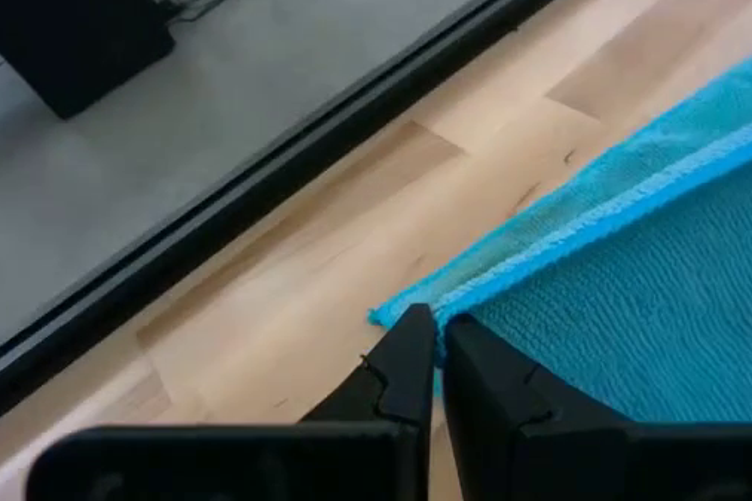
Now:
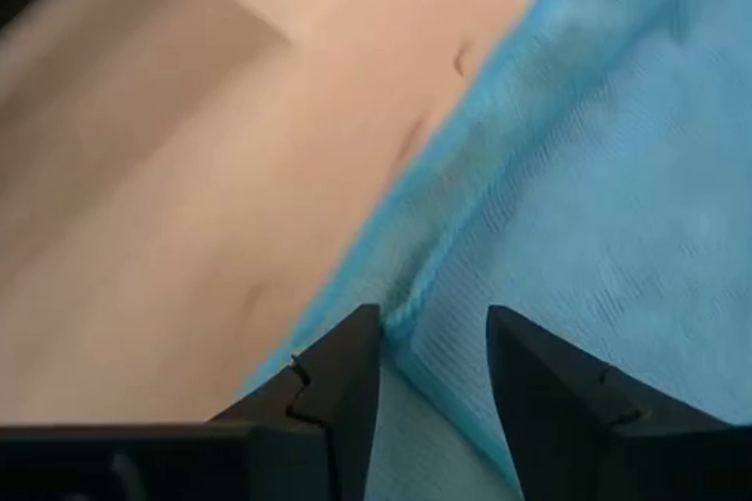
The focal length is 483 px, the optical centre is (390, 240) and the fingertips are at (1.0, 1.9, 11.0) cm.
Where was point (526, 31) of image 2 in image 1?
[621, 142]
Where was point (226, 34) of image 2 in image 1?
[433, 152]
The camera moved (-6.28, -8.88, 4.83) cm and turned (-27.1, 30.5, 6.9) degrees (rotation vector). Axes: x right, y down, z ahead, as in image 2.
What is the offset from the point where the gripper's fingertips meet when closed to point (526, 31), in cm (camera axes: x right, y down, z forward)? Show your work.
Same point in image 1: (621, 142)
Lens distortion: small
Without the rotation = (621, 142) rotated by (27.1, -30.5, -6.9) degrees = (334, -139)
Parallax in x = 334 - 526 = -192 px
Pixels from centre = 334 - 390 = -56 px
Depth = (focal length * move right - pixels from centre * move ahead) / parallax = (483 * (-6.28) - (-56) * 4.83) / (-192) = (-3033.24 - (-270.48)) / (-192) = -2762.76 / (-192) = 14.4 cm
Right of the camera = (x - centre x) * depth / focal length = (526 - 390) * 14.4 / 483 = 4.1 cm
Down from the camera = (y - centre y) * depth / focal length = (31 - 240) * 14.4 / 483 = -6.2 cm
From the fingertips = (right, down, depth) - fingertips = (4.1, -6.2, 14.4) - (1.0, 1.9, 11.0) = (3.1, -8.1, 3.4) cm
Between the fingers? no
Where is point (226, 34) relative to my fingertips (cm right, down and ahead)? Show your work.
Same point in image 1: (433, 152)
Lens distortion: small
Without the rotation = (433, 152) rotated by (27.1, -30.5, -6.9) degrees = (95, -155)
Parallax in y = -155 - 34 = -189 px
Pixels from centre = -155 - 240 = -395 px
Depth = (focal length * move down - pixels from centre * move ahead) / parallax = (483 * (-8.88) - (-395) * 4.83) / (-189) = (-4289.04 - (-1907.85)) / (-189) = -2381.19 / (-189) = 12.6 cm
Right of the camera = (x - centre x) * depth / focal length = (226 - 390) * 12.6 / 483 = -4.3 cm
Down from the camera = (y - centre y) * depth / focal length = (34 - 240) * 12.6 / 483 = -5.4 cm
From the fingertips = (right, down, depth) - fingertips = (-4.3, -5.4, 12.6) - (1.0, 1.9, 11.0) = (-5.3, -7.3, 1.6) cm
Between the fingers? no
